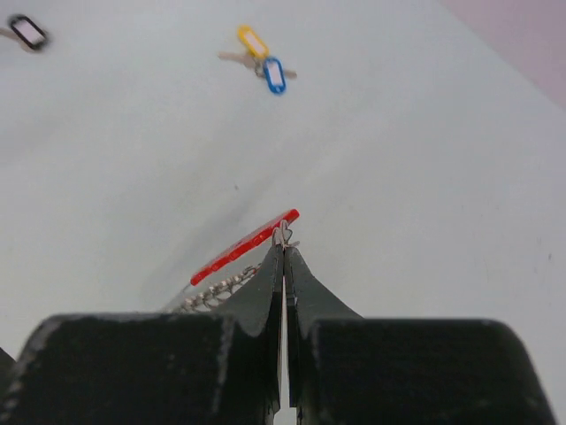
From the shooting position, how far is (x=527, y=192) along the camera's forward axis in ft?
1.535

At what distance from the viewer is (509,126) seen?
0.495 m

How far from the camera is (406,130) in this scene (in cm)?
45.3

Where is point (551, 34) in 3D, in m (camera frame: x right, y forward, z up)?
(0.364, 0.472, 0.247)

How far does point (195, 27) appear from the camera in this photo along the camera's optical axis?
1.395ft

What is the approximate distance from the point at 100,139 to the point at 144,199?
8.1 centimetres

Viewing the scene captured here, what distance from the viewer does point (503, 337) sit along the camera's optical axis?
0.109 ft

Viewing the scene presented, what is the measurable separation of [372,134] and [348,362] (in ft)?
1.430

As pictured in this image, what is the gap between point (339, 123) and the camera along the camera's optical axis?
0.432 metres

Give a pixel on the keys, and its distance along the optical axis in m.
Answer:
(261,60), 0.430 m

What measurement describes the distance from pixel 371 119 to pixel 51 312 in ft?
1.338

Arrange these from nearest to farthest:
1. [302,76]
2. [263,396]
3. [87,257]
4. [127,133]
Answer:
1. [263,396]
2. [87,257]
3. [127,133]
4. [302,76]

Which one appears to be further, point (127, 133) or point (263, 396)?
point (127, 133)

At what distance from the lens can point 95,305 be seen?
31.6 cm

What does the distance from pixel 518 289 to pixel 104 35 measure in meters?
0.580

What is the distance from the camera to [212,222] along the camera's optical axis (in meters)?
0.362

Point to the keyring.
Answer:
[243, 247]

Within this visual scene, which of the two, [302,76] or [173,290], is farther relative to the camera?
[302,76]

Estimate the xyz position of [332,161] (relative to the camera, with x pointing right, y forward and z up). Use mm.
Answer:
(54, 415, 63)
